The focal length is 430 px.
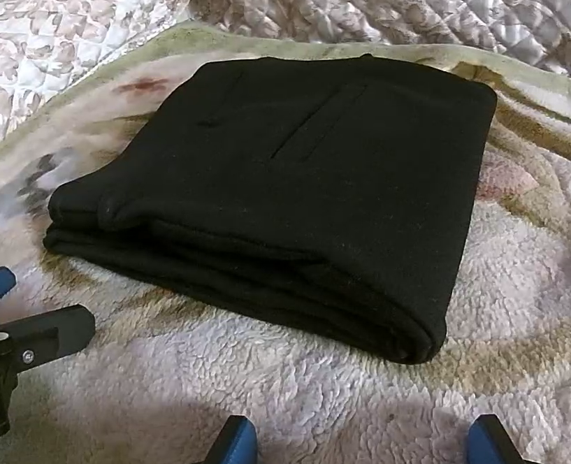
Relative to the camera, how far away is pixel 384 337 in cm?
12.0

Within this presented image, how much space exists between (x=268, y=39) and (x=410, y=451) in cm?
48.0

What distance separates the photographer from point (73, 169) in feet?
0.943

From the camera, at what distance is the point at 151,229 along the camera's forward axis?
0.157 m

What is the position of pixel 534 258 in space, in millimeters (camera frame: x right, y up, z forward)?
(100, -8, 154)

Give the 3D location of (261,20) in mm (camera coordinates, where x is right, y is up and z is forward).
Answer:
(-41, 275, 510)

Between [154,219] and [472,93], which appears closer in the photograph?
[154,219]

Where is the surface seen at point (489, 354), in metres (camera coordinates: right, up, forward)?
(0.064, -0.037, 0.121)

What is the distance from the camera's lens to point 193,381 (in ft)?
0.431

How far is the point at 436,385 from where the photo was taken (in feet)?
0.381

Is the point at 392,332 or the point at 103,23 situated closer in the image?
the point at 392,332

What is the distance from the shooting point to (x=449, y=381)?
4.59 inches

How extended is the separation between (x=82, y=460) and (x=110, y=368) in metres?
0.036

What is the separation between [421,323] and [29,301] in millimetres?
180

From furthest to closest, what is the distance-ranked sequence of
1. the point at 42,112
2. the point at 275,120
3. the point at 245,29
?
the point at 245,29 → the point at 42,112 → the point at 275,120

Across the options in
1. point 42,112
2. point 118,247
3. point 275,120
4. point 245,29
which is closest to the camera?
point 118,247

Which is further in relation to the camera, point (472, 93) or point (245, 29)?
point (245, 29)

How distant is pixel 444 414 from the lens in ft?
0.355

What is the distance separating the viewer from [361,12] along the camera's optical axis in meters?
0.443

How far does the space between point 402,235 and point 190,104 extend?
6.88 inches

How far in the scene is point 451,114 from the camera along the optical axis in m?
0.195

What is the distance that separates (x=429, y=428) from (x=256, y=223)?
0.082 m

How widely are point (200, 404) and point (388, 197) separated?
0.092 meters
